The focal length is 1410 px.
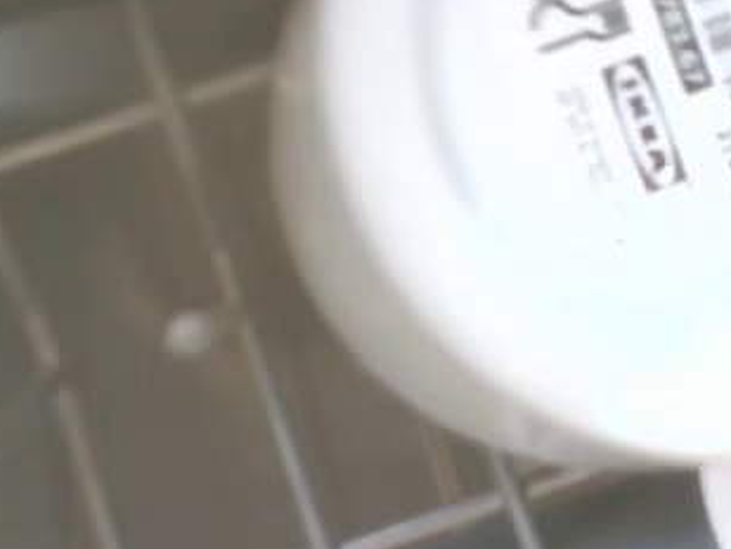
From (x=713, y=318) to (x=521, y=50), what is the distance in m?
0.03

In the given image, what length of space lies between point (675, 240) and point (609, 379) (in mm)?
15

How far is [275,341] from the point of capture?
243 mm

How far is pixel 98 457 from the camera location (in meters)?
0.24

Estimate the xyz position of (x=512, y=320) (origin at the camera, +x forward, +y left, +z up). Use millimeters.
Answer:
(141, -15, -5)

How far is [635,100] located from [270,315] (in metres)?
0.11

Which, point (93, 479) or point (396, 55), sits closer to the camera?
point (396, 55)

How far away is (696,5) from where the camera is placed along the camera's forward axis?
0.14m

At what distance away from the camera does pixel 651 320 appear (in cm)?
14.1

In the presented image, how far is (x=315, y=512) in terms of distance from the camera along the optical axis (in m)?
0.23

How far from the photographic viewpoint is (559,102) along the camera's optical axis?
141 mm

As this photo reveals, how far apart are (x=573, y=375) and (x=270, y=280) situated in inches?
4.31

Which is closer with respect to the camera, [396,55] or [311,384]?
[396,55]

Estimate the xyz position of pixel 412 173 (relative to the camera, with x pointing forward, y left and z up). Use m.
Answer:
(0.141, -0.005, 0.010)

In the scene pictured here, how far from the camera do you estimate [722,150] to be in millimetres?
142

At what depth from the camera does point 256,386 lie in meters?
0.24

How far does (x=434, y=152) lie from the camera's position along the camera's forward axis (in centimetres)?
14.1

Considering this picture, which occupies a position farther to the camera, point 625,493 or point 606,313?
point 625,493

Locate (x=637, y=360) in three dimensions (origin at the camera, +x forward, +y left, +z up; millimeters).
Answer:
(141, -27, -9)
